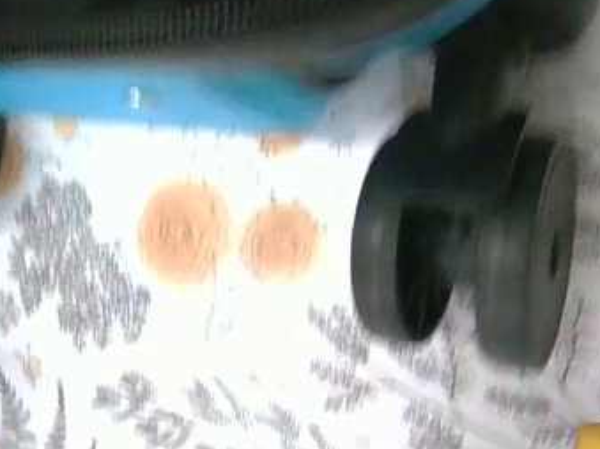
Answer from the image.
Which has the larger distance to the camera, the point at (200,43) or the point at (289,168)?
the point at (289,168)

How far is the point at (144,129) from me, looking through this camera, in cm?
approximately 26.4 centimetres

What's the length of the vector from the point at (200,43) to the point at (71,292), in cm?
approximately 19.2 centimetres

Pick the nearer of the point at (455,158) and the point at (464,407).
the point at (455,158)

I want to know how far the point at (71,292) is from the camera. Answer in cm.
approximately 27.6 centimetres

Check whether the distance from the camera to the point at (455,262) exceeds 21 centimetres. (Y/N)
N

